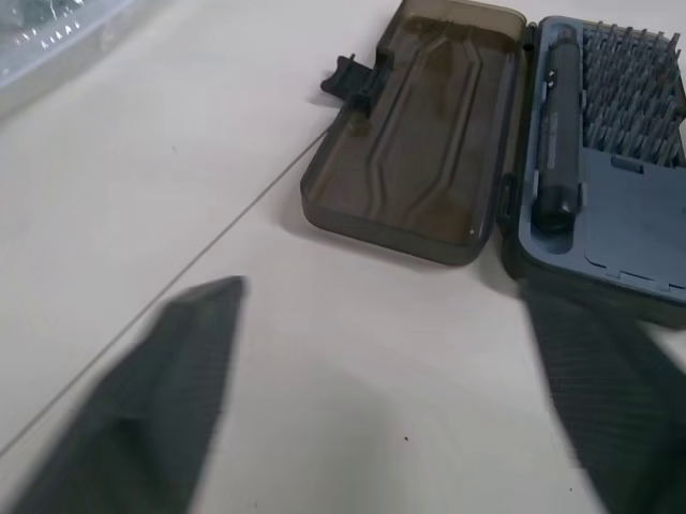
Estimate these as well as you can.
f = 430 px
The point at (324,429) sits 14 centimeters from the camera.
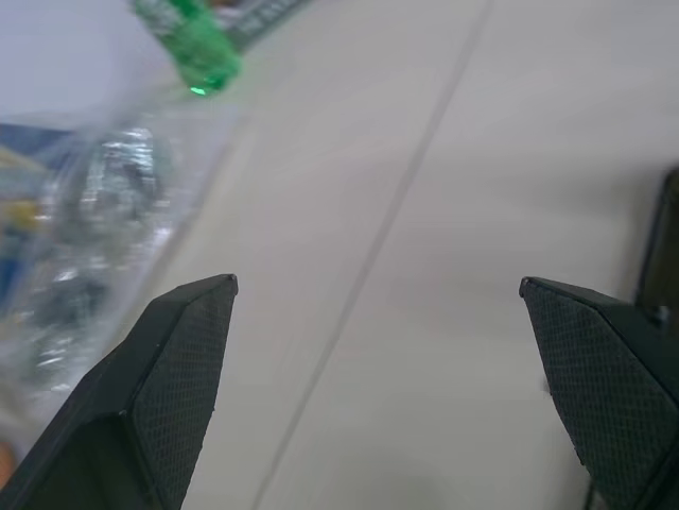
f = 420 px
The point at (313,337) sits 22 centimeters from the camera.
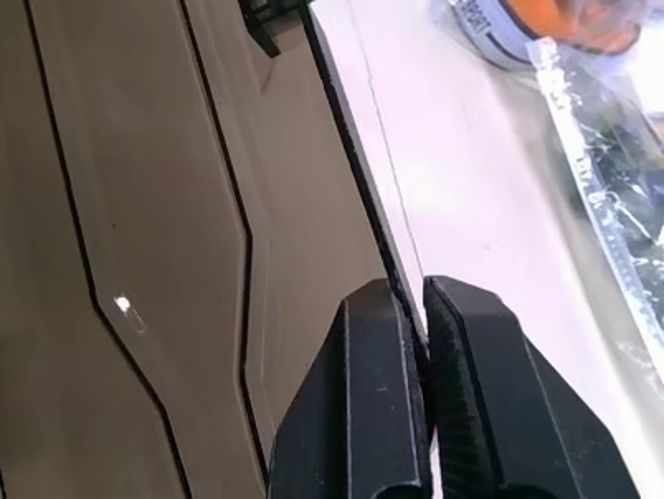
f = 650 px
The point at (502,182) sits 36 centimeters from the camera.
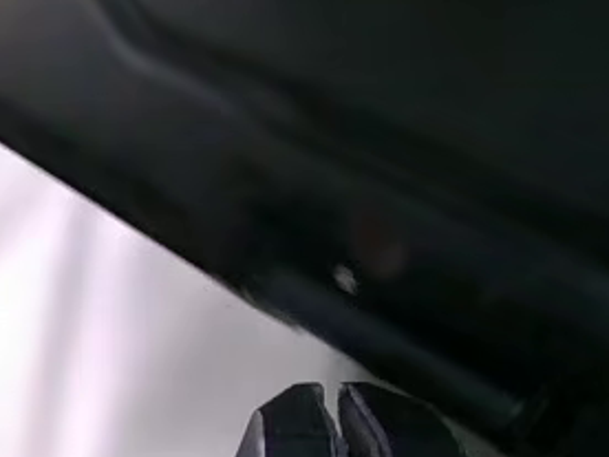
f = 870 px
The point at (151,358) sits 13 centimeters from the camera.
